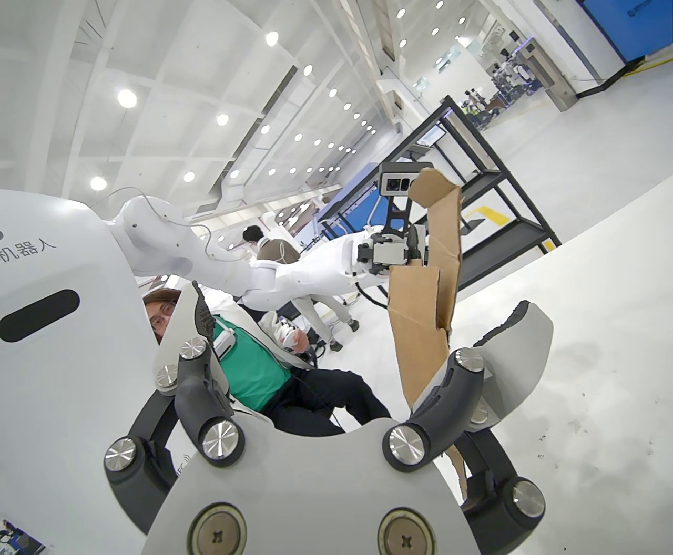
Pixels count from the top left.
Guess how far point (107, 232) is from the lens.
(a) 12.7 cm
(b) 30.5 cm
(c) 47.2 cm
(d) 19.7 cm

b

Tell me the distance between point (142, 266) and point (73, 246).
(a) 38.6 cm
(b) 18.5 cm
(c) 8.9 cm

b

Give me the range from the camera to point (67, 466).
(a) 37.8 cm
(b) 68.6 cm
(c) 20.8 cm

c

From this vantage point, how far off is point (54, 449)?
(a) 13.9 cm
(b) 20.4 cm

b

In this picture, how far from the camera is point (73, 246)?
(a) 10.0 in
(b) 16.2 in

a

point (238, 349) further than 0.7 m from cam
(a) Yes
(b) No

a

